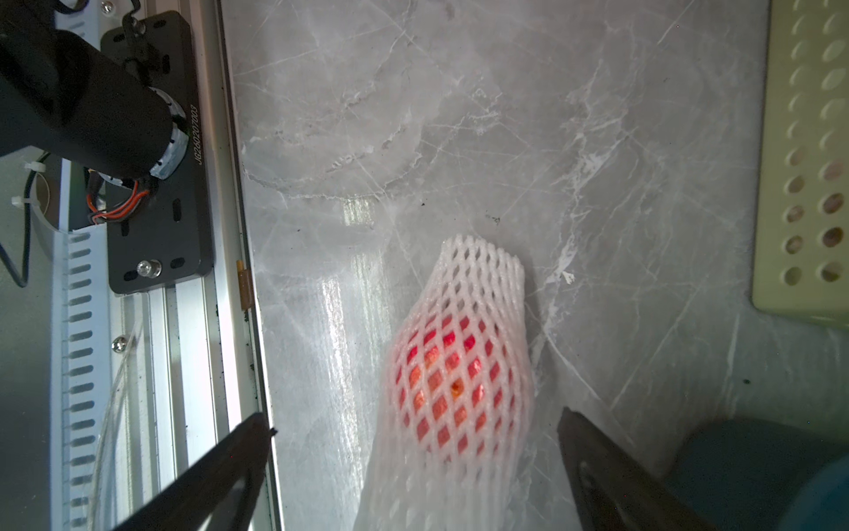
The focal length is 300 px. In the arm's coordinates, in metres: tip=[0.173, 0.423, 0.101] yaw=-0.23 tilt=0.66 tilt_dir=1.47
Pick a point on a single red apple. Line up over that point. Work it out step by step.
Single red apple: pixel (452, 384)
Going straight down, the gripper lands at: (425, 397)
Gap right in the picture ~ 0.012 m
Gap up in the picture ~ 0.005 m
Picture right, in the arm's axes = (cos(yaw), sin(yaw)) = (cos(-0.23), sin(-0.23)) = (0.974, -0.228)
Picture up, in the arm's axes = (-sin(yaw), cos(yaw)) = (0.228, 0.974)
Move = gap right * picture right + gap up * picture up = 0.012 * (0.974, -0.228) + 0.005 * (0.228, 0.974) = (0.013, 0.002) m
New position = tip + move = (0.173, 0.423) + (0.013, 0.002) = (0.186, 0.425) m
Length of the move = sqrt(0.013**2 + 0.002**2) = 0.013 m
Lined up already (within 0.02 m)? 0.013 < 0.02, so yes
